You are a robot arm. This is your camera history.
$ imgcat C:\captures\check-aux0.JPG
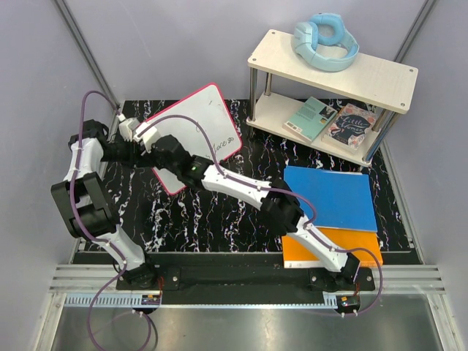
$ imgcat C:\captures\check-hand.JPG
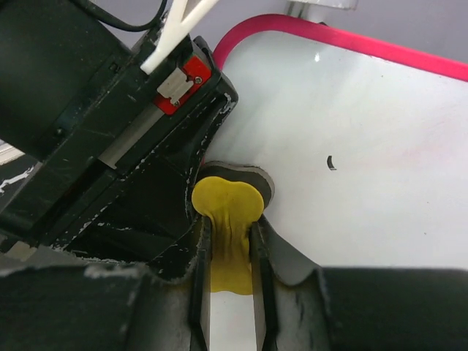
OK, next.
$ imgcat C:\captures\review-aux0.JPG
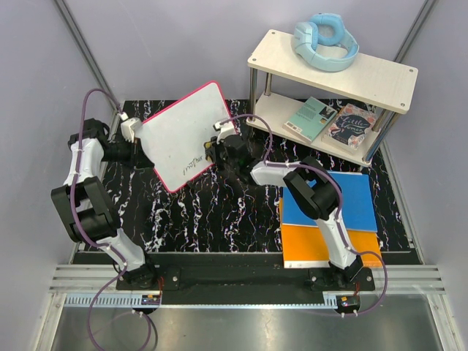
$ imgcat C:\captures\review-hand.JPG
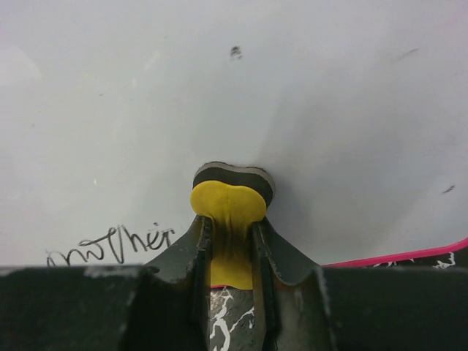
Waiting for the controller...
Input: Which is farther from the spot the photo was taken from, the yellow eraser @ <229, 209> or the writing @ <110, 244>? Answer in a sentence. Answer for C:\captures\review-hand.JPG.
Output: The writing is more distant.
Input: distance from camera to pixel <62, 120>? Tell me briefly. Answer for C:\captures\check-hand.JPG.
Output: Close to 4.3 inches.
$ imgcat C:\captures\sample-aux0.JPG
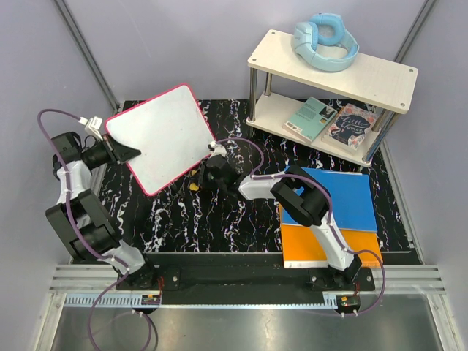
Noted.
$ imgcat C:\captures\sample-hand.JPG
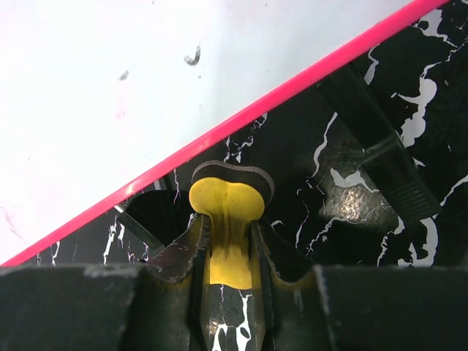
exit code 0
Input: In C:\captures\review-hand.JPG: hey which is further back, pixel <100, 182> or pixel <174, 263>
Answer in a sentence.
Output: It's pixel <100, 182>.
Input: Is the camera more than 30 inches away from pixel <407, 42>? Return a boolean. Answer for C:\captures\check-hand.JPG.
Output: False
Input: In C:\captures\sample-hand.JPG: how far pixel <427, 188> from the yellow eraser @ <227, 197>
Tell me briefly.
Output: Around 3.1 inches.
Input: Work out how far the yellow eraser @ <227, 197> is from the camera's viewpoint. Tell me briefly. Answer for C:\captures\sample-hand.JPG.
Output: 4.8 inches from the camera.
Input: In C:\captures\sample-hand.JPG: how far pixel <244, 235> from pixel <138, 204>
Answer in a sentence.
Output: They're about 3.9 inches apart.
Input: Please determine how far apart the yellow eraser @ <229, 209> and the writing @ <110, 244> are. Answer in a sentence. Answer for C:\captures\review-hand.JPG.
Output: My estimate is 3.8 inches.
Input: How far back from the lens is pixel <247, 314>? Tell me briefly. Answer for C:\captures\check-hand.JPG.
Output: Close to 9.0 inches.
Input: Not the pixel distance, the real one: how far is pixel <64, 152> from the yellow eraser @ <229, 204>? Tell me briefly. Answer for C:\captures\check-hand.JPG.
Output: approx 2.6 inches
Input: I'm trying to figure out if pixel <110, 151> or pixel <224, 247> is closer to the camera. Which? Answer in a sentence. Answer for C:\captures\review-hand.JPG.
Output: The closer one is pixel <224, 247>.
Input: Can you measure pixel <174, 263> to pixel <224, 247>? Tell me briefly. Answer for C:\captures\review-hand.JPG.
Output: Around 2.0 inches, point to point.
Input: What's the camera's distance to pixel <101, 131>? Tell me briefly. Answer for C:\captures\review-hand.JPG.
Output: Estimated at 5.8 inches.
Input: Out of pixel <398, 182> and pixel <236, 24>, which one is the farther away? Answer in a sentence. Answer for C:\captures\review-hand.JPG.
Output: My answer is pixel <398, 182>.
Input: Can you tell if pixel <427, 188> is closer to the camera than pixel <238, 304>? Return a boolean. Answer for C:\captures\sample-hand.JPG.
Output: True
